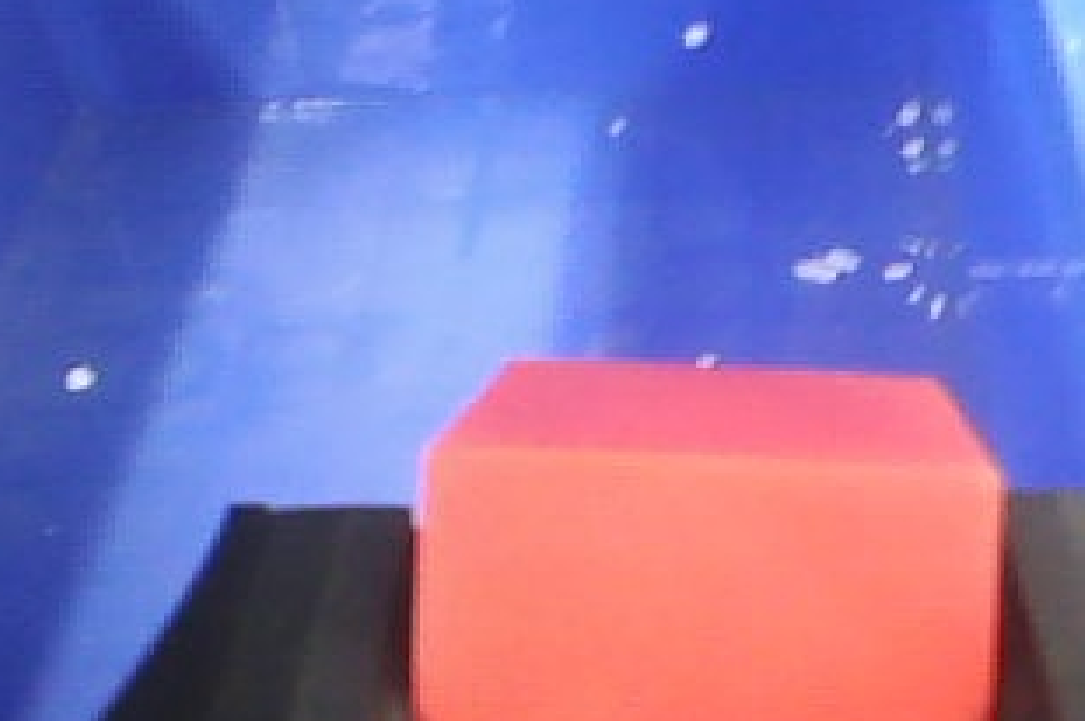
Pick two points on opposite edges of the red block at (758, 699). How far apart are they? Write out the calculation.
Actual size ≈ 3.3 cm
Opposite edges: (418, 682), (992, 711)
Apparent size = √((992 − 418)² + (711 − 682)²) = 575 px
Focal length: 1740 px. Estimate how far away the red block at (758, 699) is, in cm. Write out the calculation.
Distance = focal length × actual size ÷ apparent size = 1740 × 3.3 ÷ 575 = 10.0 cm
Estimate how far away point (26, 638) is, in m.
0.445
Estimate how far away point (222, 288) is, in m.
0.547
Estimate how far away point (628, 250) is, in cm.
55.1
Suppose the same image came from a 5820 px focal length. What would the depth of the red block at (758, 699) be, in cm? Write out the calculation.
Distance = focal length × actual size ÷ apparent size = 5820 × 3.3 ÷ 575 = 33.4 cm
